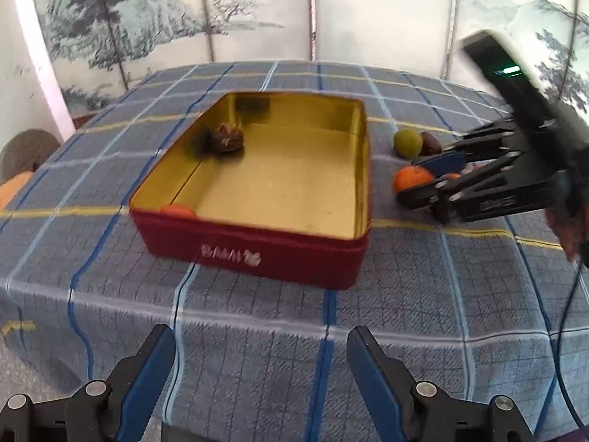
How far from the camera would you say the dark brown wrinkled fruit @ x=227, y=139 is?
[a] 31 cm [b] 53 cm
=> [a]
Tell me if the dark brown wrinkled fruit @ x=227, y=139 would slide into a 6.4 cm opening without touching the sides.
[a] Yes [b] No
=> [a]
